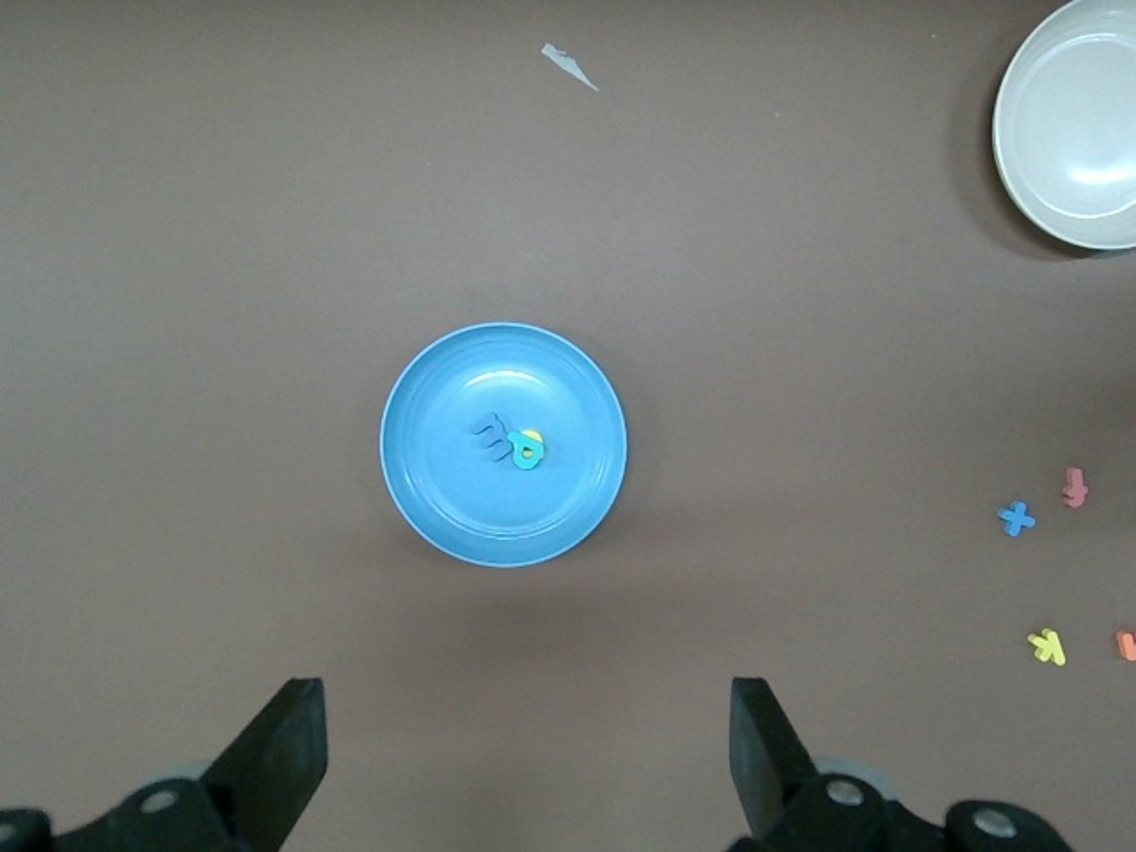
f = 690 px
For a 160 mm opening, is the blue plate narrow enough?
Answer: no
So how far away from us is the blue plate in this picture? Tell me briefly.
Answer: 566 mm from the camera.
